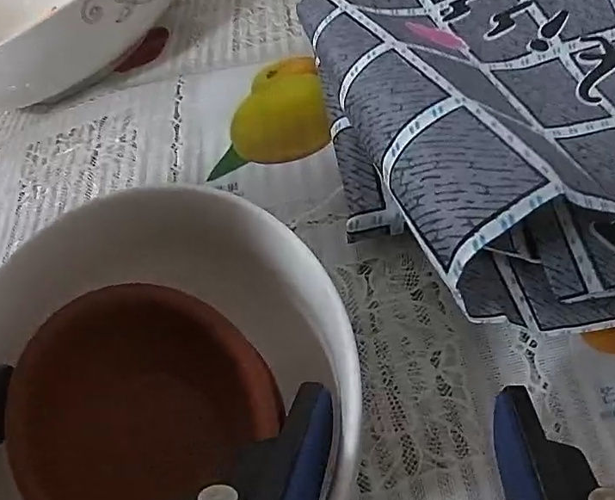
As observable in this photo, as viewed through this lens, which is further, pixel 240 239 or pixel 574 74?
pixel 574 74

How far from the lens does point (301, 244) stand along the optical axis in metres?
0.124

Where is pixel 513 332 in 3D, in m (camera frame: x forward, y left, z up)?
(0.159, -0.065, -0.027)

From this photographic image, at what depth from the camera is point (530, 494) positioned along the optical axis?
7.3 cm

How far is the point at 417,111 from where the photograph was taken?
0.465 ft

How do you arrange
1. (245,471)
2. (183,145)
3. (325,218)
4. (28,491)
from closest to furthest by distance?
(245,471) < (28,491) < (325,218) < (183,145)

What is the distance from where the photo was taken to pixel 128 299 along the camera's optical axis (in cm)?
13.2

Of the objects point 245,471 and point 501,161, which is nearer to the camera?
point 245,471

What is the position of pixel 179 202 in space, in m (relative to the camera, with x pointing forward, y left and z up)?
(0.144, 0.036, 0.013)

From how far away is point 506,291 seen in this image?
143mm

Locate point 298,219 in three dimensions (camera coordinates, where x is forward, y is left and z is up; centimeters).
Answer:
(20.6, 0.3, 1.2)

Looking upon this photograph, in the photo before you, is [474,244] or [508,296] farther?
[508,296]

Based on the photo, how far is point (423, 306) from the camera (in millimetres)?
172

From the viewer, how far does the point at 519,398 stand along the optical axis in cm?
10.0

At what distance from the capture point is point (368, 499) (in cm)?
14.4

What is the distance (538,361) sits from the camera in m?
0.152

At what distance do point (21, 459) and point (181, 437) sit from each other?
4.4cm

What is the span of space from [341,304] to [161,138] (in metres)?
0.174

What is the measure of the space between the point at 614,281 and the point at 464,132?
6.4 cm

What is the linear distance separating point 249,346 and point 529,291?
82 millimetres

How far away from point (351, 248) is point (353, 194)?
0.022 metres

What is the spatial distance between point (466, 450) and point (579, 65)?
154 millimetres

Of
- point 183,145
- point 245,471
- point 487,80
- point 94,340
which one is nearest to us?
point 245,471
